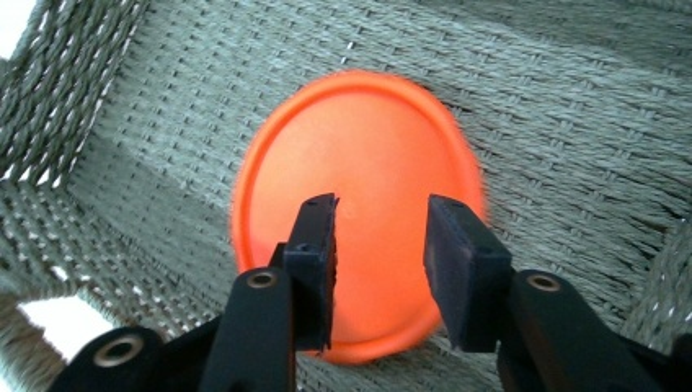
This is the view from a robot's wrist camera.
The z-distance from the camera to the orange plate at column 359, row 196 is 189 millimetres.
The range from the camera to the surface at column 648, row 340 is 127 millimetres.
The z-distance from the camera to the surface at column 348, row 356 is 179 millimetres.
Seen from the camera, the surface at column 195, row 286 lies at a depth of 241 millimetres.
